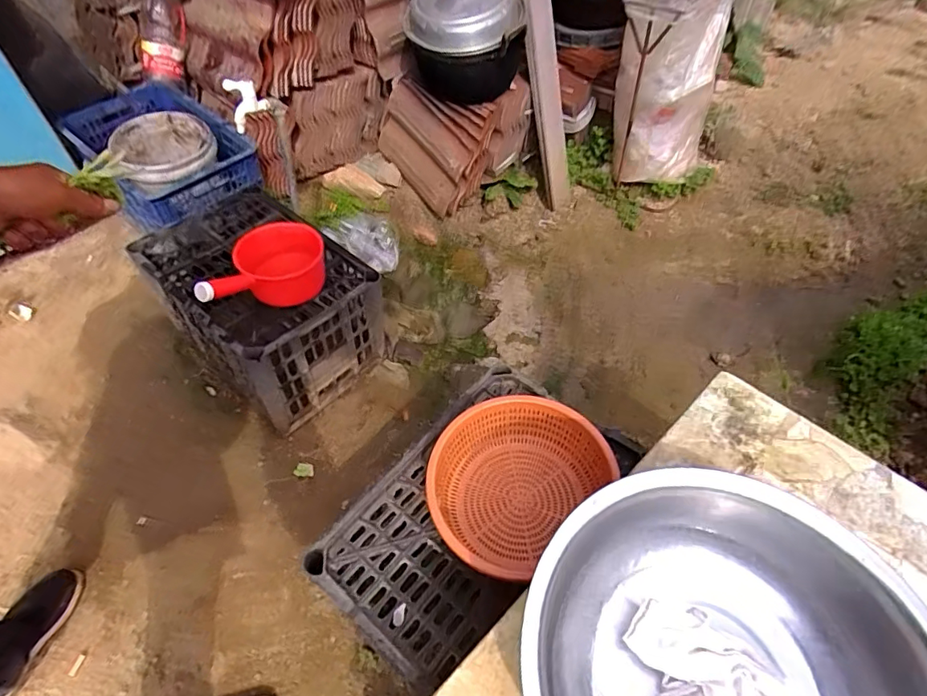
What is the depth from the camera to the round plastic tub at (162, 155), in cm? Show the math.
Opposite edges: (106, 150), (217, 150)
Physical span across the line of sight ≈ 32.5 cm
Span in the image = 217 - 106 = 111 px
Focal length ≈ 500 px
Distance = focal length × physical span / span in the image = 500 × 32.5 / 111 = 146.4 cm
